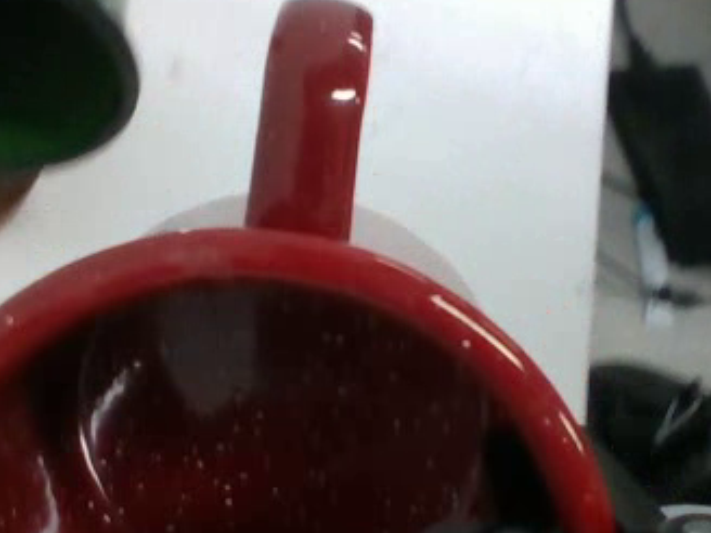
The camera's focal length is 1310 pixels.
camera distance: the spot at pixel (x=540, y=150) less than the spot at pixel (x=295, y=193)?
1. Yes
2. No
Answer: 2
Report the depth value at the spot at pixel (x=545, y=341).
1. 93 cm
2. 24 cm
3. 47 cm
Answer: 3
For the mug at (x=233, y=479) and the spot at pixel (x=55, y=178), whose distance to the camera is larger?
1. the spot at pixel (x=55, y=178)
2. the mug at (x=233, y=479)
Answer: 1
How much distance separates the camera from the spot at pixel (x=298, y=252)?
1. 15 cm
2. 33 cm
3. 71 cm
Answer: 1
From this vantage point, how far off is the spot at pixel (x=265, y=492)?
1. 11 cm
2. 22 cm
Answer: 2
